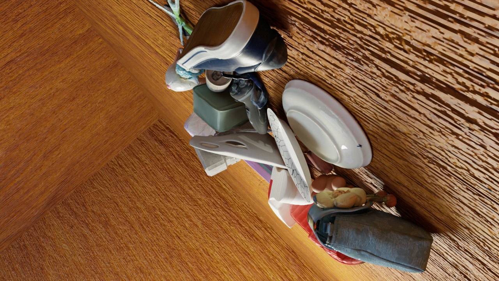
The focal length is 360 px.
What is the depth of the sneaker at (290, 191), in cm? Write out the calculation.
Edges: (270, 193), (311, 193)
Actual size across the view ~ 10.2 cm
Apparent size = 311 - 270 = 41 px
Distance = focal length * actual size / apparent size = 360 * 10.2 / 41 = 89.6 cm
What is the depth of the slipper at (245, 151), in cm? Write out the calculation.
Edges: (189, 141), (284, 161)
Actual size across the view ~ 22.4 cm
Apparent size = sqrt((284 - 189)**2 + (161 - 141)**2) = 97 px
Distance = focal length * actual size / apparent size = 360 * 22.4 / 97 = 83.1 cm
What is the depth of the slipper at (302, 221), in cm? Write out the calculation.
Edges: (296, 205), (348, 264)
Actual size across the view ~ 19.3 cm
Apparent size = sqrt((348 - 296)**2 + (264 - 205)**2) = 79 px
Distance = focal length * actual size / apparent size = 360 * 19.3 / 79 = 87.9 cm
